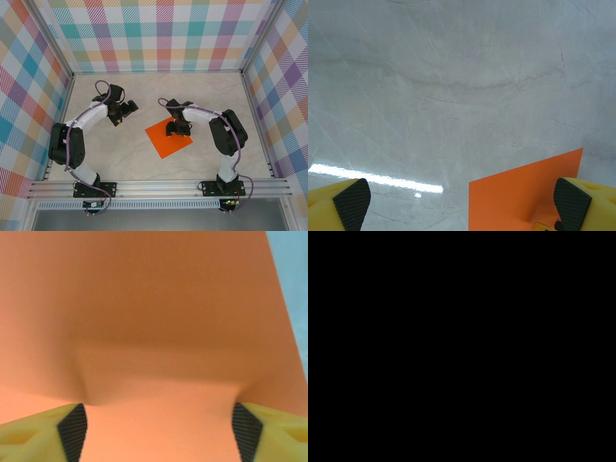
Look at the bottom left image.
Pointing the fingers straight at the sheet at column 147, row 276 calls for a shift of 0.4 centimeters to the left and 5.9 centimeters up.
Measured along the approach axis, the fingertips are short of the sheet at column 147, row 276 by 0.5 centimeters.
